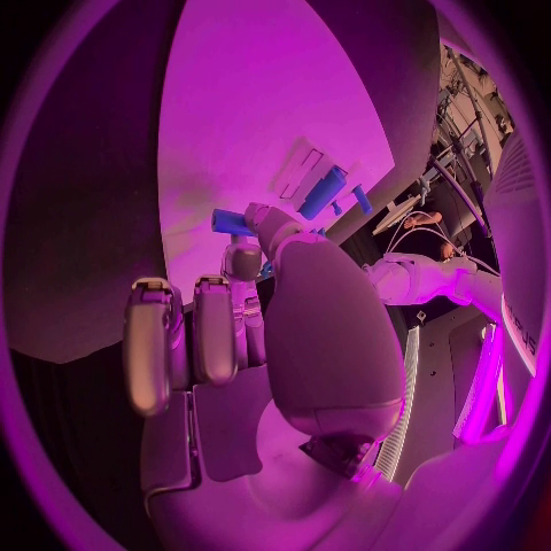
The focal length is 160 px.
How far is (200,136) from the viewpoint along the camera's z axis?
2.93 inches

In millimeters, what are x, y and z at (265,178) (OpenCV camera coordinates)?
(-5, -74, 137)

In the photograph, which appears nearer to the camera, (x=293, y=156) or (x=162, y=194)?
(x=162, y=194)

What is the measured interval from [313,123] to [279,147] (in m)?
0.035

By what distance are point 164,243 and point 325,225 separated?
0.316 metres

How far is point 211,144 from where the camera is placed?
3.27 inches

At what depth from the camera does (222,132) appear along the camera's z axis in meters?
0.080

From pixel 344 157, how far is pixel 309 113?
91 millimetres

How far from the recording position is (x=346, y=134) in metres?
0.126

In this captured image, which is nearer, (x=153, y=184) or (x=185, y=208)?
(x=153, y=184)

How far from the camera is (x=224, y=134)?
0.082m

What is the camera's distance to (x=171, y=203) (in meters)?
0.102

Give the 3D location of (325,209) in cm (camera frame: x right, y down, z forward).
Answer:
(9.5, -9.2, 25.1)

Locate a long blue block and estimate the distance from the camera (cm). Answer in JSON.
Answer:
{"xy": [324, 192], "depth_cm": 15.3}

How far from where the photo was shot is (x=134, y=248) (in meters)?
0.114

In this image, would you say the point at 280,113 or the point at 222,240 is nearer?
the point at 280,113

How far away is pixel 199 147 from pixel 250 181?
0.058 metres

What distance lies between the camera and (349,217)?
0.425m
